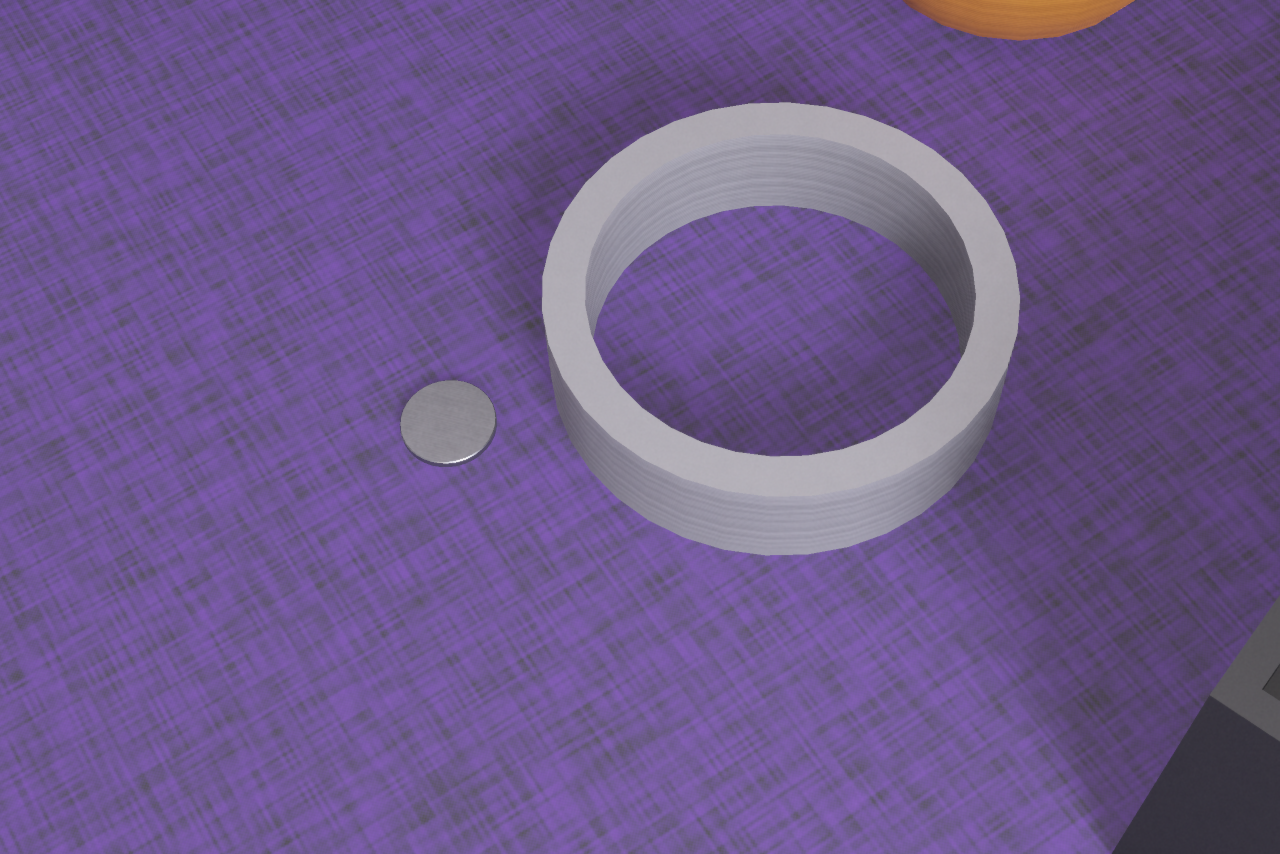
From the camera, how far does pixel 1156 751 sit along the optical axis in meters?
0.335

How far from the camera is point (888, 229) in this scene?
0.392 meters

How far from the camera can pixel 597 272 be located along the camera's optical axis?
376 mm

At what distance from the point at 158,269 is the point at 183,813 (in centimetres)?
12.2

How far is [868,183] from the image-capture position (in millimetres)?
384

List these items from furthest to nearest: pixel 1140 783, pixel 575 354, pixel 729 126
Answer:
pixel 729 126 > pixel 575 354 > pixel 1140 783

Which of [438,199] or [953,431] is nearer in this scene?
[953,431]

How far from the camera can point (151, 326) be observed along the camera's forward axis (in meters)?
0.389

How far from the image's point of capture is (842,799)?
332mm

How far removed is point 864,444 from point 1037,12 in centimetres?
10.8

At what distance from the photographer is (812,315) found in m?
0.385

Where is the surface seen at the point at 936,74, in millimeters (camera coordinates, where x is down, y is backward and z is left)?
(-80, -417, -67)

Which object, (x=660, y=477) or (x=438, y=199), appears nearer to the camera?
(x=660, y=477)

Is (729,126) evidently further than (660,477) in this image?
Yes

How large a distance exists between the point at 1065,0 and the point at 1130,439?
0.093m

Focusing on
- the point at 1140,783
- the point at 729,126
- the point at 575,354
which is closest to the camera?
the point at 1140,783

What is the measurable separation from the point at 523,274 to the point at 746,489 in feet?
0.273

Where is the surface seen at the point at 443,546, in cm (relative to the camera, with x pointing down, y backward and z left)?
(2.3, -36.1, 3.8)

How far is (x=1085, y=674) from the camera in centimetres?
34.3

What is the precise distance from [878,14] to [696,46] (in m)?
0.043

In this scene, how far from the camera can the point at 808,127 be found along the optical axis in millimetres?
380

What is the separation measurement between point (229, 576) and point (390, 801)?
5.7 cm

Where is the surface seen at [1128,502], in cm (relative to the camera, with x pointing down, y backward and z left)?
(1.5, -36.1, -9.5)
